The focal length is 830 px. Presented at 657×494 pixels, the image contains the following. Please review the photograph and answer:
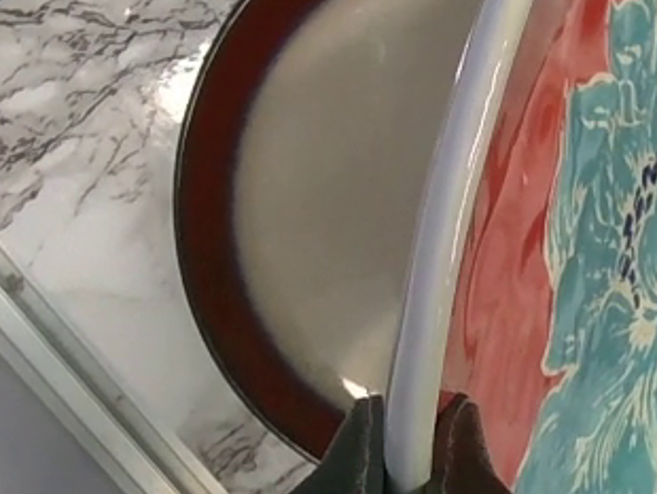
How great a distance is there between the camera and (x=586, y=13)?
6.17 inches

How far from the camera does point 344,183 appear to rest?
0.911 feet

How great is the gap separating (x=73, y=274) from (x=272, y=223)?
0.07 meters

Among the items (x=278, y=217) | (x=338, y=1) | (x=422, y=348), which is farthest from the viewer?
(x=278, y=217)

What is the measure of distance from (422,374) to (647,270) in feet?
0.46

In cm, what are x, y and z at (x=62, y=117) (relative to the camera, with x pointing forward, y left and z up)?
(27.4, 8.1, 3.9)

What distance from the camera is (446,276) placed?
0.10 m

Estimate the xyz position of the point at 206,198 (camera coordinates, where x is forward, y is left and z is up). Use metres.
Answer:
(0.265, 0.036, 0.014)

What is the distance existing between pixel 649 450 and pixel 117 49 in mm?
207

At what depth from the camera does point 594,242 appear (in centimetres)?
19.3

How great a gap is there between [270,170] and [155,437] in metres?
0.11

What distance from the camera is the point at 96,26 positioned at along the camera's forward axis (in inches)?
10.58

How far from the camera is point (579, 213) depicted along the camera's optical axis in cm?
18.3

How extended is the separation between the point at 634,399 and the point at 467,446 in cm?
14.2

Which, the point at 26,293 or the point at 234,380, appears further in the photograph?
the point at 26,293

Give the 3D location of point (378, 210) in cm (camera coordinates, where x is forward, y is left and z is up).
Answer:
(27.9, -1.7, 1.2)

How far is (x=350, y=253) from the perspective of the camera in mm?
283

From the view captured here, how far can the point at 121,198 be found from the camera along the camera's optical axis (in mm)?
279

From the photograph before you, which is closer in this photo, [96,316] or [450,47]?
[450,47]

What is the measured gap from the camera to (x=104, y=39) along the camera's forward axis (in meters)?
0.27

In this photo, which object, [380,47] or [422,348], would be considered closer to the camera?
[422,348]

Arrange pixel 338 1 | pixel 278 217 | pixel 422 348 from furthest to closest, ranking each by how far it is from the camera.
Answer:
pixel 278 217
pixel 338 1
pixel 422 348

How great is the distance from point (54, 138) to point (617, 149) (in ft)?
0.57
